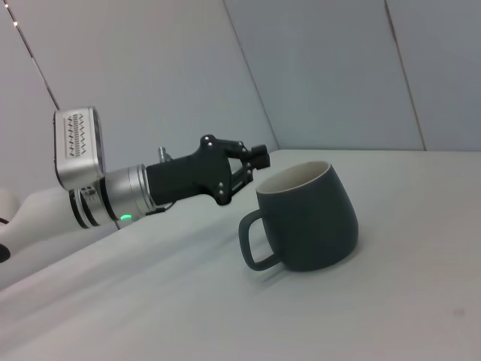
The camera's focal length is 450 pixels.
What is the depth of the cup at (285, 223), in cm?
46.9
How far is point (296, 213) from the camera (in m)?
0.44
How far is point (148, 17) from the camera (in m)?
0.85
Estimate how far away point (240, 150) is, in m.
0.52
